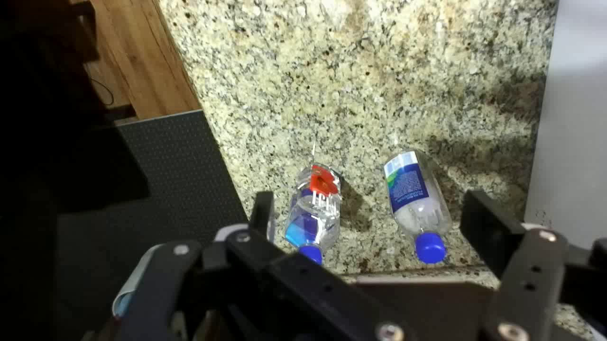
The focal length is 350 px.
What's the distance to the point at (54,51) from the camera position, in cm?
around 137.5 centimetres
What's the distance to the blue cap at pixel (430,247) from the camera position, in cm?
around 37.7 centimetres
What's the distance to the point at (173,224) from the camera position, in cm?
around 183.6 centimetres
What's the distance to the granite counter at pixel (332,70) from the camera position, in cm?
around 46.0 centimetres
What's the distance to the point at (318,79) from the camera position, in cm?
around 46.9 centimetres
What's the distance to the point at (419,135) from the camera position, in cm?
around 50.1 centimetres
